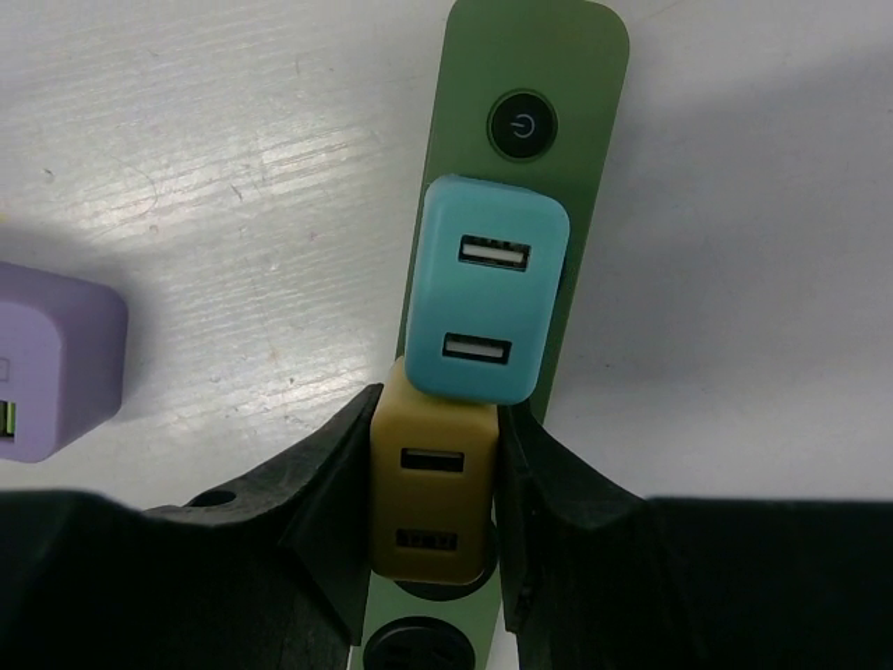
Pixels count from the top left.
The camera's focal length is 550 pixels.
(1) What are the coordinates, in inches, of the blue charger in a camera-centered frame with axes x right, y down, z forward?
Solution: (0.3, -0.7, 3.9)
